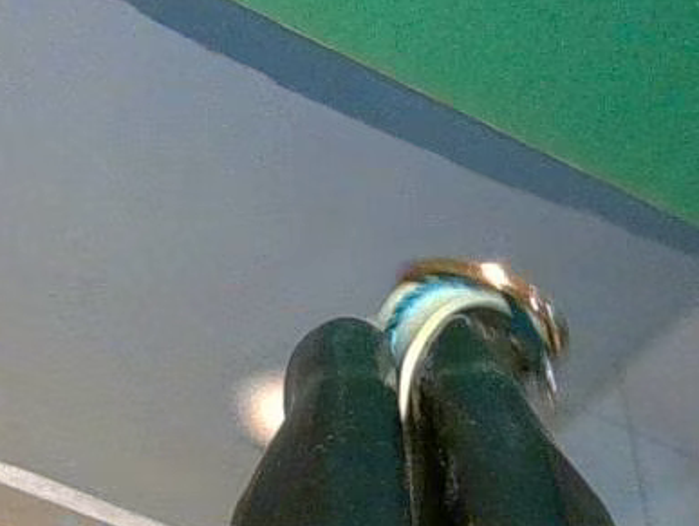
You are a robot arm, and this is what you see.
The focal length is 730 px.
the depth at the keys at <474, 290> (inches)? 3.9 in.
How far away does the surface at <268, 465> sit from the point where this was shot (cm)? 6.8 cm.
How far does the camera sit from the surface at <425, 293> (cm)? 10.0 cm.
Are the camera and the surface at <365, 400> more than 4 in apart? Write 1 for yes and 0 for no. 0
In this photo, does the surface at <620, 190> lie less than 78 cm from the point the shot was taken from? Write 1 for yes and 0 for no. 1
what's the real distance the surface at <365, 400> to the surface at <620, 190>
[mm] 375 mm.
